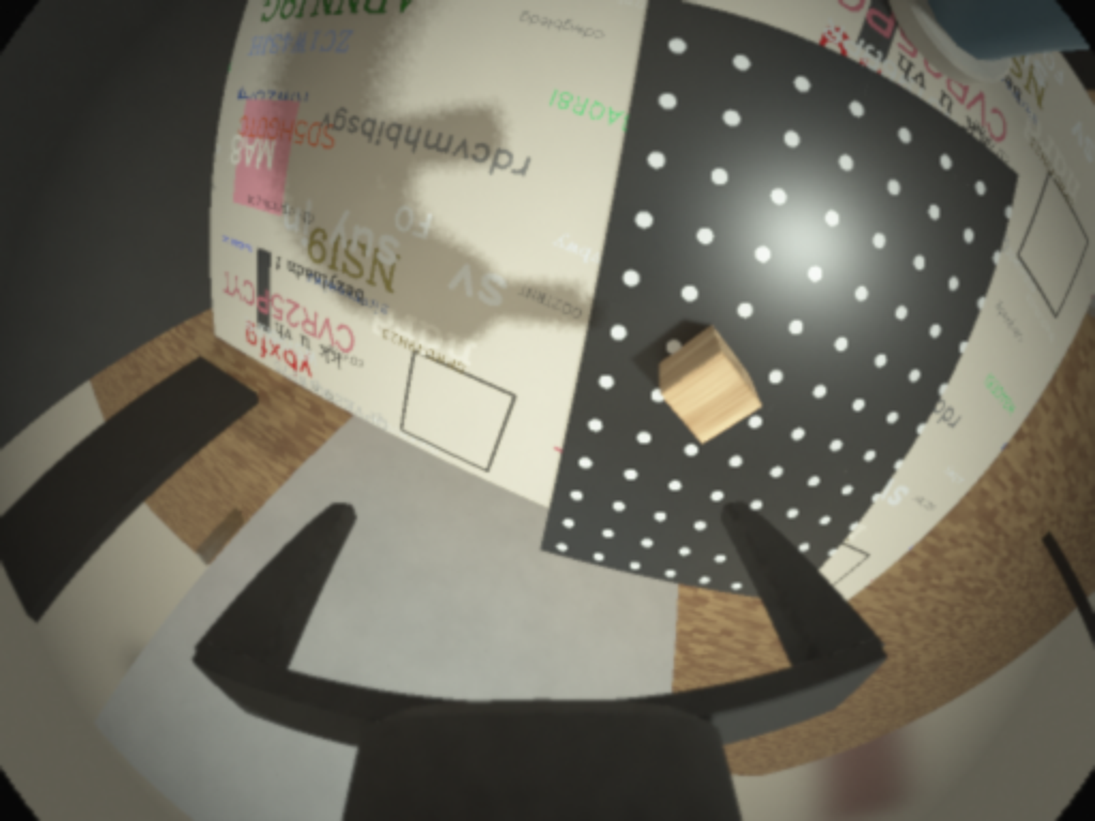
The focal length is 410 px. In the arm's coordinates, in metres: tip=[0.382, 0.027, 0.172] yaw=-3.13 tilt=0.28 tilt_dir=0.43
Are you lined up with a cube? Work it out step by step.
Cube: at (706, 385)
Going straight down, the gripper lands at: (604, 327)
Offset right in the picture ≈ 0.058 m
Offset up in the picture ≈ -0.010 m
Picture right, in the arm's axes = (cos(yaw), sin(yaw)) = (cos(-3.13), sin(-3.13)) = (-1.000, -0.012)
Picture up, in the arm's axes = (-sin(yaw), cos(yaw)) = (0.012, -1.000)
Move = offset right * picture right + offset up * picture up = 0.058 * (-1.000, -0.012) + (-0.010) * (0.012, -1.000) = (-0.058, 0.009) m
Target = tip + move = (0.382, 0.027) + (-0.058, 0.009) = (0.324, 0.036) m
Length of the move = sqrt((-0.058)^2 + 0.009^2) = 0.059 m
Lined up (within 0.02 m)? 0.059 >= 0.02, so no
